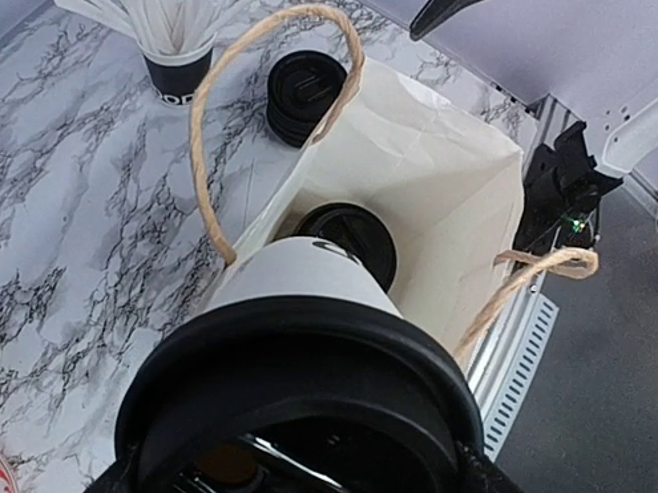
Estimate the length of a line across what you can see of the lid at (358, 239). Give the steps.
Actual size ≈ 7.9 cm
Endpoints: (313, 211), (397, 263)
Size in the image = √((397 − 313)² + (263 − 211)²) = 99 px
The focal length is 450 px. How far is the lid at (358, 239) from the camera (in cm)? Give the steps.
Depth = focal length × actual size / size in the image = 450 × 7.9 / 99 = 35.9 cm
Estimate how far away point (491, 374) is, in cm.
46.6
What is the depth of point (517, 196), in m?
0.236
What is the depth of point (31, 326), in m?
0.405
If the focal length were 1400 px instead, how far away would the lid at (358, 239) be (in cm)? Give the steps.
Depth = focal length × actual size / size in the image = 1400 × 7.9 / 99 = 111.7 cm
